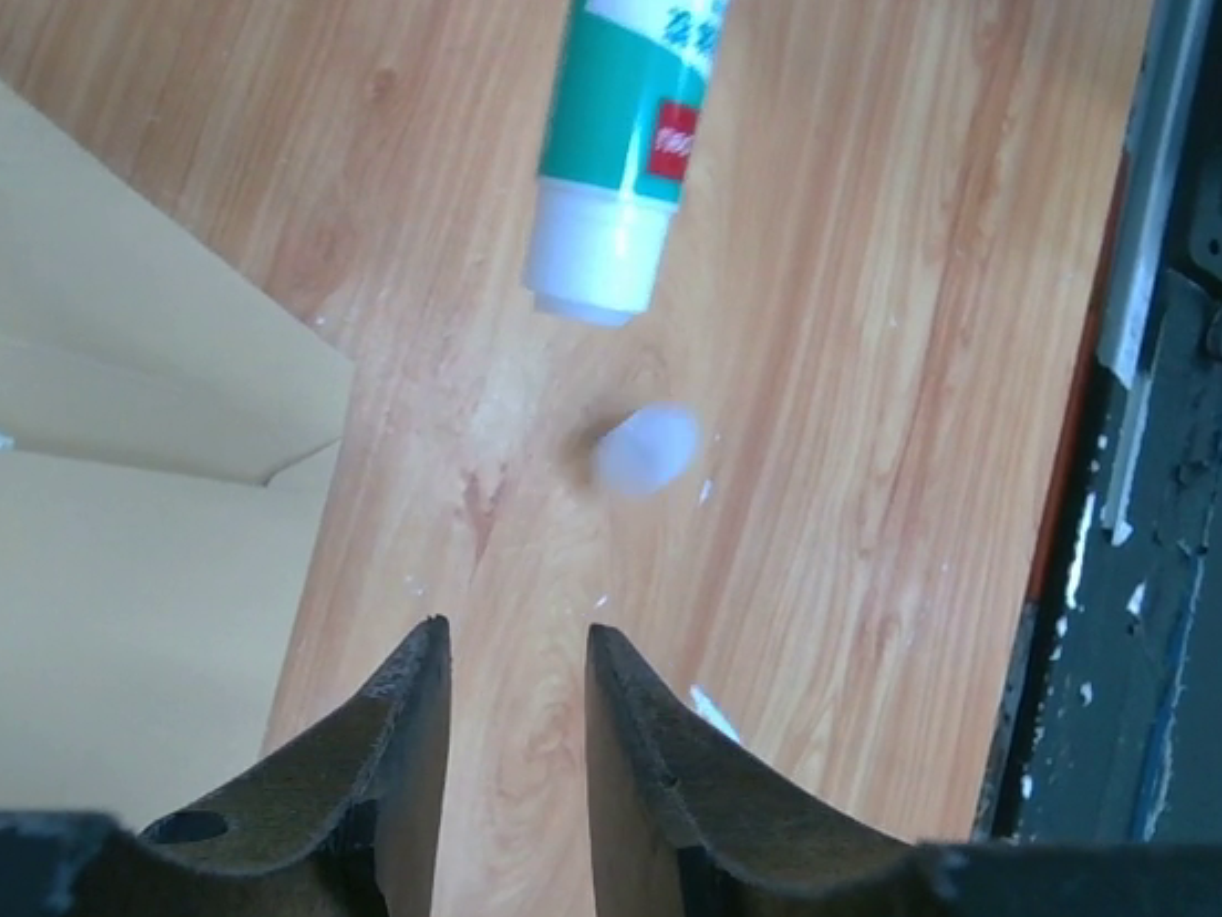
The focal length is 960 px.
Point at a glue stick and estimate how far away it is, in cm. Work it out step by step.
Position in the image: (609, 120)
Opposite edges: (546, 136), (688, 164)
Size in pixels = √((688 − 546)² + (164 − 136)²) = 145 px
Real size ≈ 1.8 cm
Depth = focal length × real size ÷ size in pixels = 960 × 1.8 ÷ 145 = 11.9 cm
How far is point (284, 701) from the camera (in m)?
0.236
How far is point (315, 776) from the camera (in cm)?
8.6
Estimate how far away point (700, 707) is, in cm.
28.3
